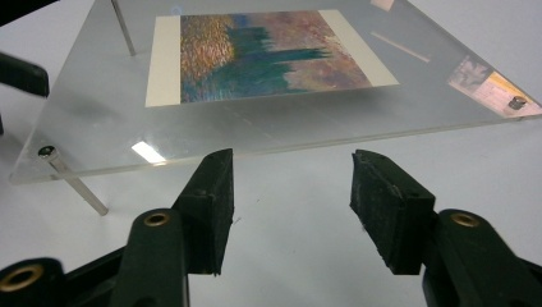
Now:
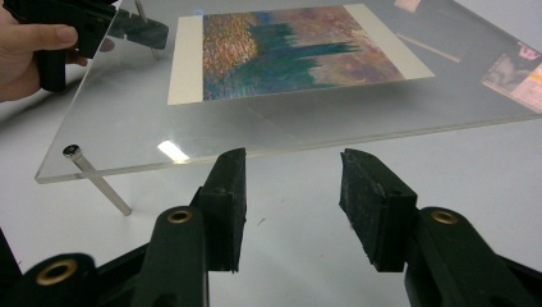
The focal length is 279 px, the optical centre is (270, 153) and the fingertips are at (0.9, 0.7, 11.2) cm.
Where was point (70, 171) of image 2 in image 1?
[45, 172]
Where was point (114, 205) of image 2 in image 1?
[90, 205]
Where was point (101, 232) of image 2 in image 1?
[76, 232]
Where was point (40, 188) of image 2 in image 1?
[13, 189]
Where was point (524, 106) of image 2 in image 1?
[484, 107]
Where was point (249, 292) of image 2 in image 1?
[230, 291]
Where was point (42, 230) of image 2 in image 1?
[12, 233]
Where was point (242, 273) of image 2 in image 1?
[223, 274]
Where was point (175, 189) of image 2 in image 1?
[154, 190]
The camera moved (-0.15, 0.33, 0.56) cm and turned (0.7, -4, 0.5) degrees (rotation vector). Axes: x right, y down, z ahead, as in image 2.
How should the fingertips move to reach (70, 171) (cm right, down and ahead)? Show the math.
In image 1: (45, 172)
Lens distortion: small
Corrected for the turn = (45, 172) rotated by (-0.7, 4, -0.5) degrees = (75, 176)
Disparity in x = 75 - 70 = 5 px, too small to triangulate
Estimated depth ~ 15.2 cm
Right of the camera = (x - centre x) * depth / focal length = (70 - 270) * 15.2 / 279 = -10.9 cm
Down from the camera = (y - centre y) * depth / focal length = (171 - 153) * 15.2 / 279 = 1.0 cm
From the fingertips = (right, down, depth) - fingertips = (-10.9, 1.0, 15.2) - (0.9, 0.7, 11.2) = (-11.8, 0.3, 4.0) cm
Would the fingertips close on that exact spot? no
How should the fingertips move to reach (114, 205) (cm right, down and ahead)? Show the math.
In image 1: (90, 205)
Lens distortion: small
Corrected for the turn = (90, 205) rotated by (-0.7, 4, -0.5) degrees = (117, 208)
Disparity in x = 117 - 114 = 3 px, too small to triangulate
Estimated depth ~ 18.9 cm
Right of the camera ~ -10.7 cm
Down from the camera ~ 3.6 cm
From the fingertips = (right, down, depth) - fingertips = (-10.7, 3.6, 18.9) - (0.9, 0.7, 11.2) = (-11.6, 2.9, 7.7) cm
Would the fingertips close on that exact spot? no
